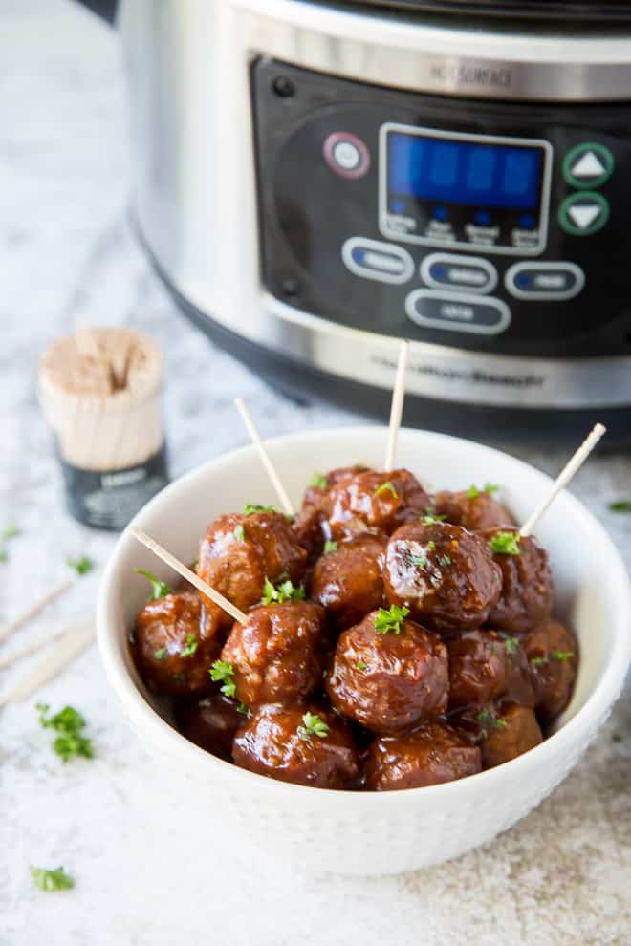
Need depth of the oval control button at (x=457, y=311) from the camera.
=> 56.1 cm.
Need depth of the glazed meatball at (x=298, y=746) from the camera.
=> 44.6 cm.
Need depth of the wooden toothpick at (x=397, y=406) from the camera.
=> 49.2 cm.
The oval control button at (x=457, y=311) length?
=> 3.3 cm.
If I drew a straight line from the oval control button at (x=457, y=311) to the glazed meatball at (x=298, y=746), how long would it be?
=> 17.2 cm.
